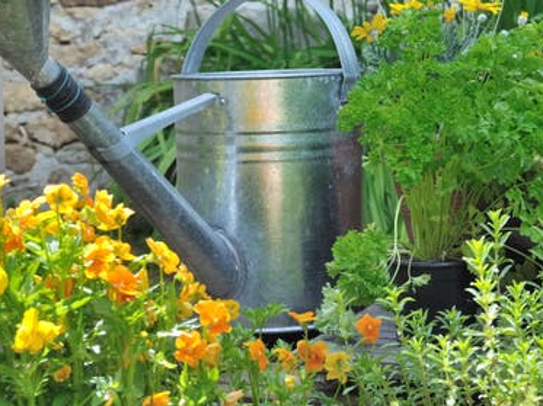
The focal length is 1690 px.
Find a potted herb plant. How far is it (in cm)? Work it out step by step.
Position in the image: (459, 112)
Endpoints: (424, 261), (488, 2)
Size in pixels = sqrt((488 - 424)^2 + (261 - 2)^2) = 267 px
Real size ≈ 33.8 cm
Depth = focal length * real size / size in pixels = 1690 * 33.8 / 267 = 213.9 cm
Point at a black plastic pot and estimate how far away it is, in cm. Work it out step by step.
Position in the image: (437, 285)
Endpoints: (392, 269), (475, 303)
Size in pixels = sqrt((475 - 392)^2 + (303 - 269)^2) = 90 px
Real size ≈ 11.2 cm
Depth = focal length * real size / size in pixels = 1690 * 11.2 / 90 = 210.3 cm
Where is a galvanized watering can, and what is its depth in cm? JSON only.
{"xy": [222, 150], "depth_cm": 242.2}
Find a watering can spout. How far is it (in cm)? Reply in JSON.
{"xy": [92, 127], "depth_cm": 204.4}
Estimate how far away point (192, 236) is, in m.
2.229
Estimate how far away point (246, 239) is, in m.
2.425
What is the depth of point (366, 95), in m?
2.145
